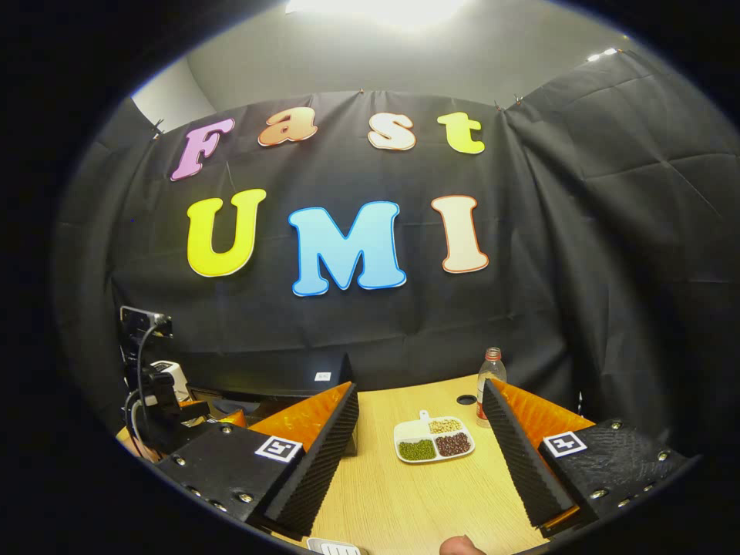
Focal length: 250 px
Find which of point (516, 203) and point (557, 370) lies farther from the camera.
point (516, 203)
please estimate depth for point (222, 203)
approx. 71.5 centimeters
What distance is there between point (454, 190) and point (531, 304)?
approx. 50.7 centimeters
